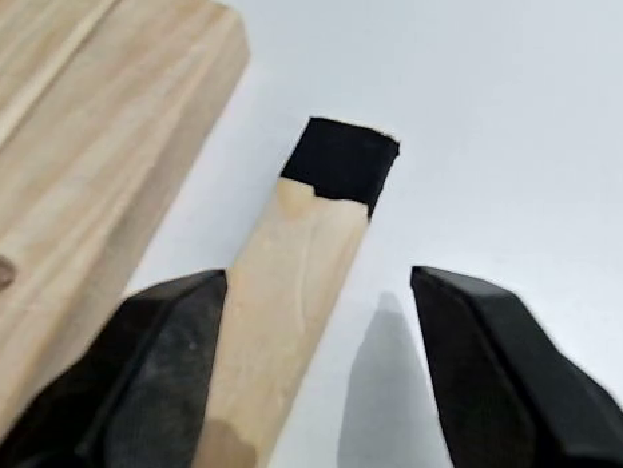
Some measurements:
> Estimate the real-world distance between the surface at (146, 165) and the surface at (163, 376). Round it.
6 cm
> Estimate the real-world distance between the surface at (120, 210) and the surface at (151, 252). Round it.
2 cm
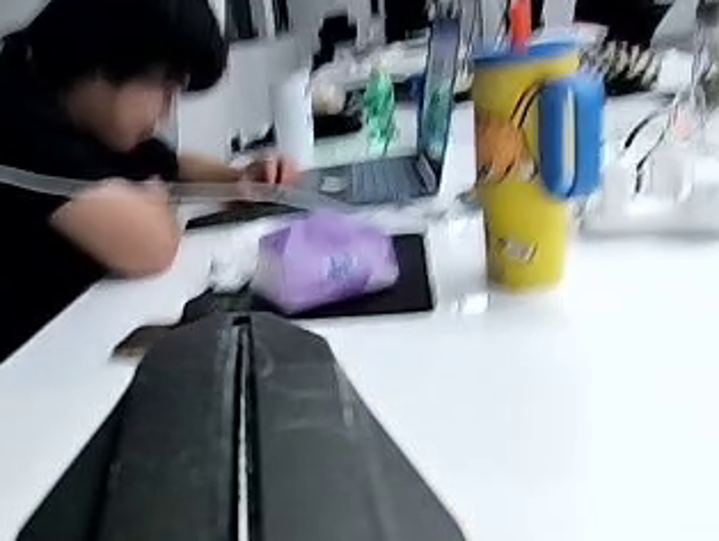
> Estimate the real-world distance between the surface at (571, 340) and the surface at (694, 370). Round it.
8 cm
> Estimate the real-world distance between the surface at (488, 310) and the surface at (493, 92). Round it.
18 cm
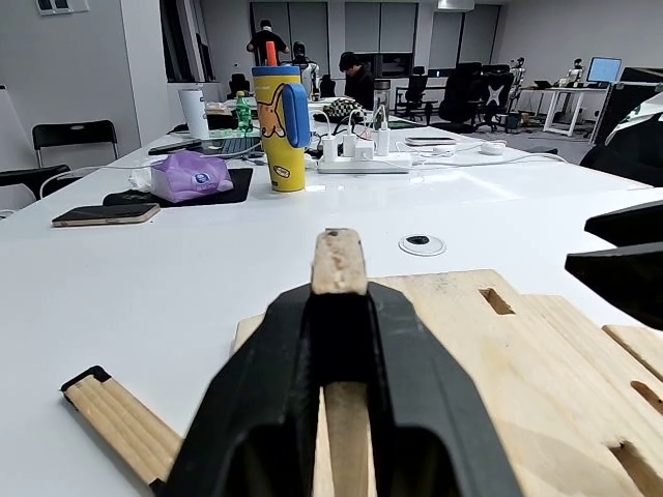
> Estimate the real-world distance between the surface at (527, 167) and the surface at (33, 208). Round it.
96 cm
> Estimate the real-world distance between the surface at (228, 295) and the surface at (51, 300). Round it.
17 cm
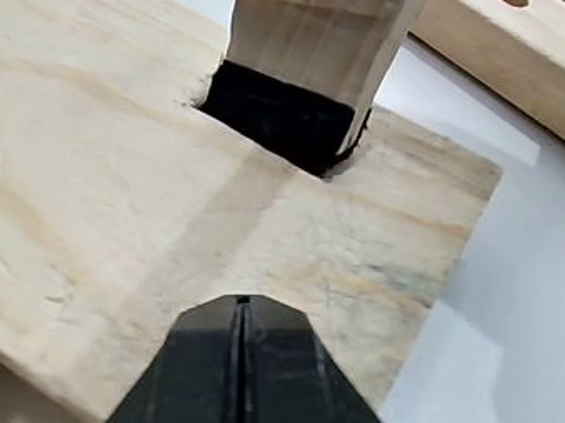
> Estimate the real-world distance between the surface at (40, 0) and the surface at (395, 238). Round it.
12 cm
> Estimate the real-world distance between the surface at (425, 162) and the surface at (297, 325). Round it.
6 cm
